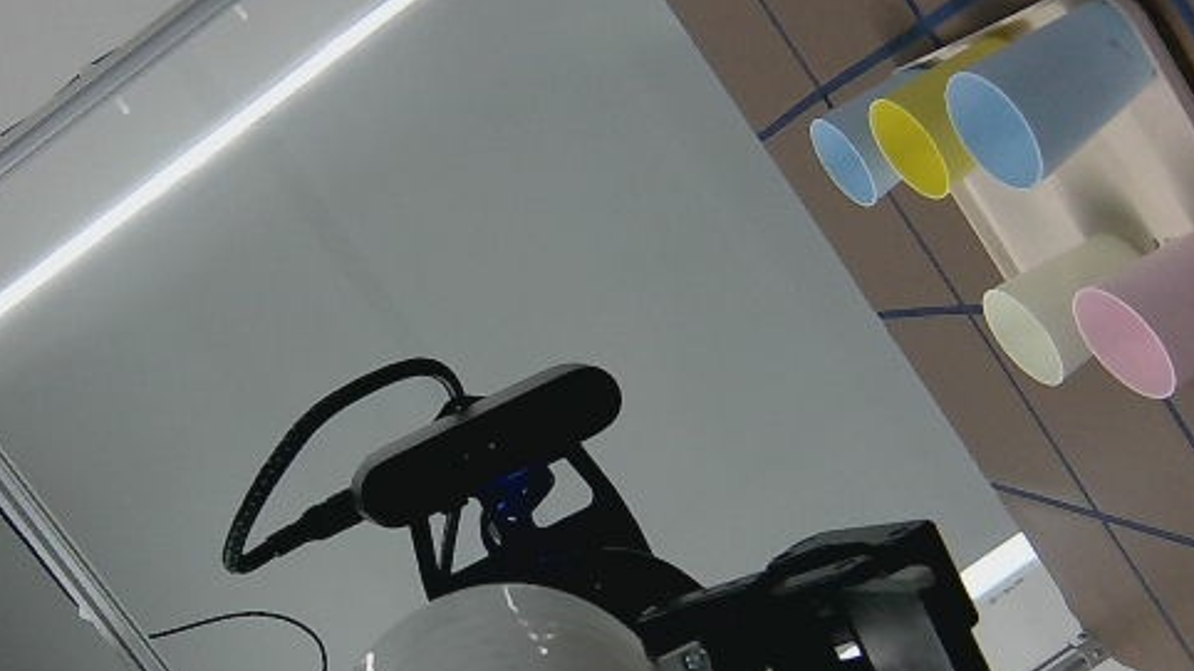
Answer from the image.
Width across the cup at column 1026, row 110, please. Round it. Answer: about 6 cm
